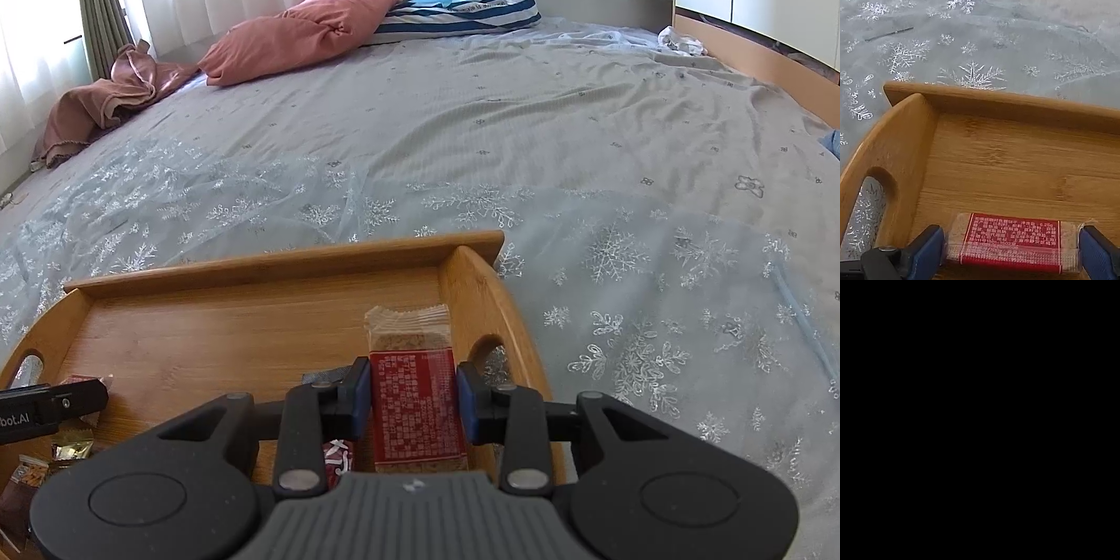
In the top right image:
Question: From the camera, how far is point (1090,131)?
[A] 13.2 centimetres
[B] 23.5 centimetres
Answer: B

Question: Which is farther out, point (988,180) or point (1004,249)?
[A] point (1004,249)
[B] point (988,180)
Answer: B

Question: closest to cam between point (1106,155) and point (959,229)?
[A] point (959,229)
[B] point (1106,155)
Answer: A

